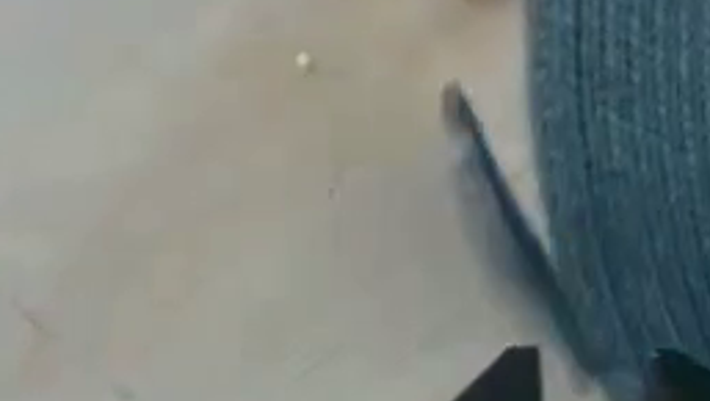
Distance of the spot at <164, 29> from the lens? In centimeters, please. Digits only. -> 17.2
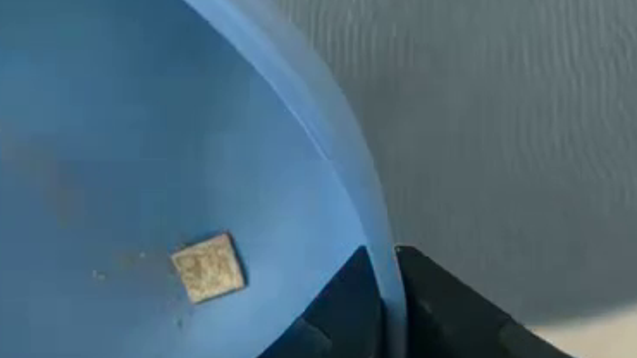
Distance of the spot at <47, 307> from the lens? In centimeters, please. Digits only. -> 14.9
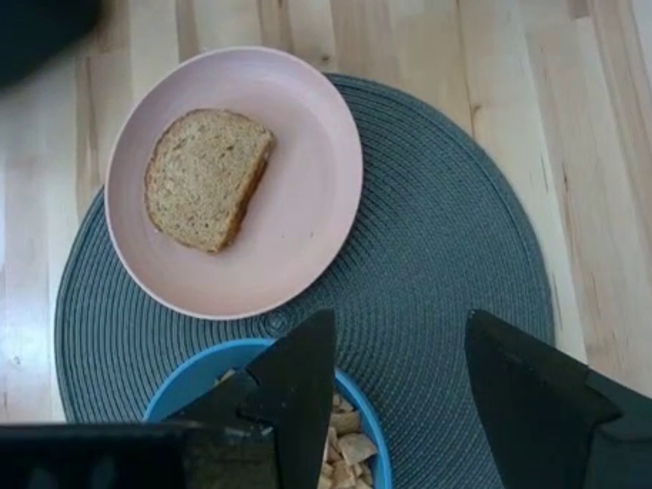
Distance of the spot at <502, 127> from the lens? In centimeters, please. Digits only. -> 30.8
